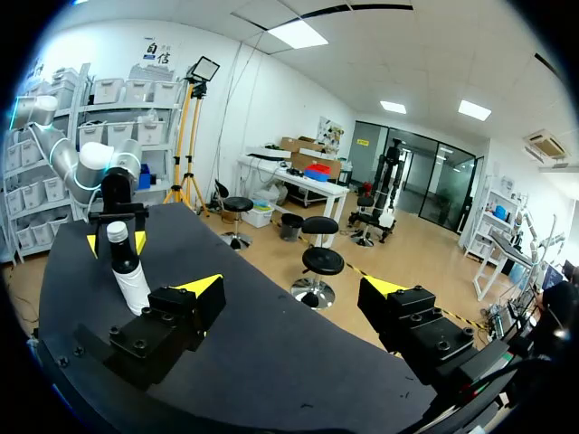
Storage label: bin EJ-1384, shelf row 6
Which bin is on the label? The label says bin EJ-1384.
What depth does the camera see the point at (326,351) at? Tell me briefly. Relative to the camera, the point at (326,351) sits at a depth of 0.3 m.
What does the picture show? A wide-angle view of a robotics lab, with a robot arm holding a bottle over a dark table, black stools, and shelves of bins behind it.
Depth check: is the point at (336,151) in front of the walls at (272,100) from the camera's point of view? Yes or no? No.
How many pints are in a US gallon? 8 pints
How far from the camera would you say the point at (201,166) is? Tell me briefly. The depth of the point at (201,166) is 2.4 m.
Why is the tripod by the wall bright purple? The tripod by the wall is actually yellow-orange, not purple.
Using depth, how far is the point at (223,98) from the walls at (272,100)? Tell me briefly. Measured in 3D, the distance from the point at (223,98) to the walls at (272,100) is 0.9 m.
